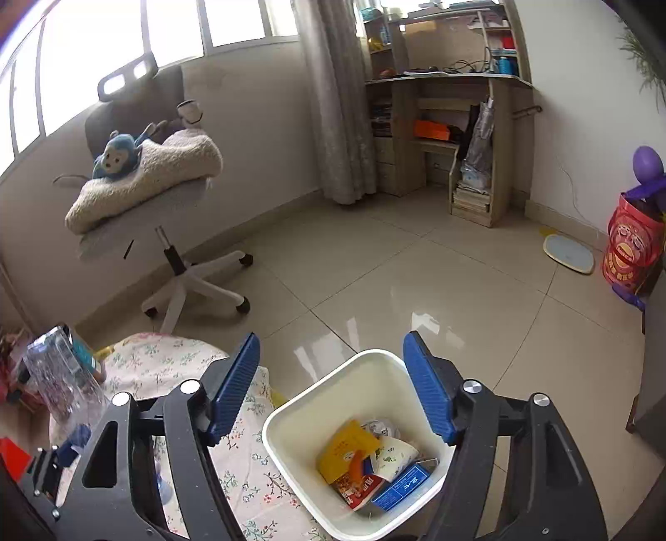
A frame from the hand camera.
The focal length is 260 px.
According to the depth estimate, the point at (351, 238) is 1.17 m from the camera.
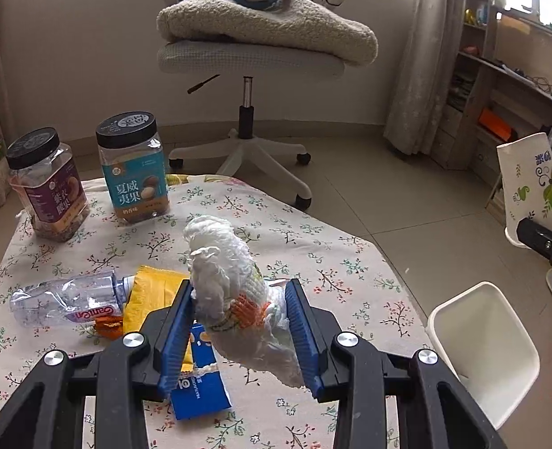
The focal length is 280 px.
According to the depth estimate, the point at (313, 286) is 0.36 m from the camera.
